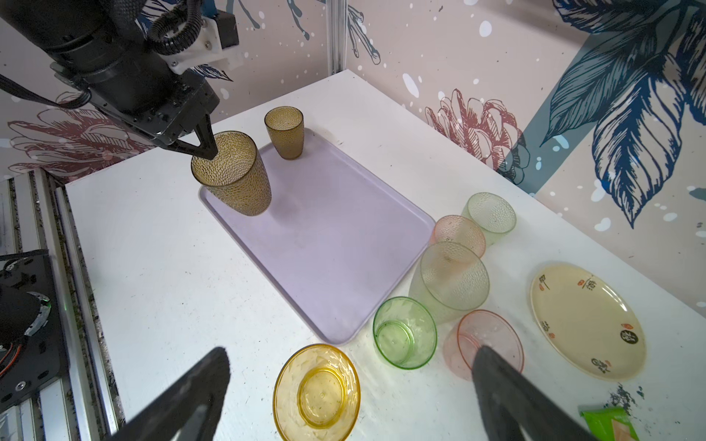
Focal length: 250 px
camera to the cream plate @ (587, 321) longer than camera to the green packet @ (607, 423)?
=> Yes
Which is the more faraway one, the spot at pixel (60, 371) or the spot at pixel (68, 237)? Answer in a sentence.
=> The more distant is the spot at pixel (68, 237).
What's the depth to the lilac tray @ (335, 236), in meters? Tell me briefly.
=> Around 0.432 metres.
